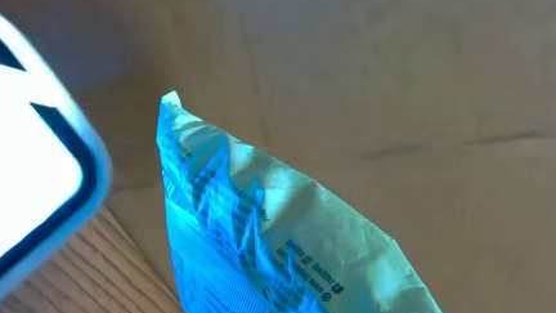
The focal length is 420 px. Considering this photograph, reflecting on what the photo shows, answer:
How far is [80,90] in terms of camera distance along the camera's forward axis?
0.257 metres

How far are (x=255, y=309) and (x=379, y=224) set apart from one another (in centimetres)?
17.0

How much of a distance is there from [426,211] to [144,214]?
0.614 ft

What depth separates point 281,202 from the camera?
3.43 inches

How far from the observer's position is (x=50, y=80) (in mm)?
151

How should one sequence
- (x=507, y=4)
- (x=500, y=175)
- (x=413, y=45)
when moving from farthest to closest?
(x=500, y=175), (x=413, y=45), (x=507, y=4)

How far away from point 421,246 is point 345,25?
0.139m

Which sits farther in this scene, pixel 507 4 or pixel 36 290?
pixel 36 290

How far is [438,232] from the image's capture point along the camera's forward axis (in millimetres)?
235

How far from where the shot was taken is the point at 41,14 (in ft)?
0.768

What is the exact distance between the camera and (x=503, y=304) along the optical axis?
0.823ft

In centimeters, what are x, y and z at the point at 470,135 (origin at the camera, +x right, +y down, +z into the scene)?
(9.3, -1.0, 19.6)

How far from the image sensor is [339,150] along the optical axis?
22.5cm

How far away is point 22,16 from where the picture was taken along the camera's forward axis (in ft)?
0.782

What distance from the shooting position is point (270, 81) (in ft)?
0.702

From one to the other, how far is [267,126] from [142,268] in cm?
13.9

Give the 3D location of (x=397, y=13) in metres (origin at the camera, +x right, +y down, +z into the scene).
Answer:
(0.051, -0.060, 0.176)

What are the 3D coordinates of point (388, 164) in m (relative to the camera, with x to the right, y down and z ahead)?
(0.059, 0.004, 0.220)

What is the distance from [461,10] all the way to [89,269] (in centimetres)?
24.1

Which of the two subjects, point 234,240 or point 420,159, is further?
point 420,159

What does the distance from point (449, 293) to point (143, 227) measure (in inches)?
8.31

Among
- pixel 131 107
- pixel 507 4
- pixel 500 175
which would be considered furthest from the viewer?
pixel 131 107

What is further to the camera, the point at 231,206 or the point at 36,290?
the point at 36,290
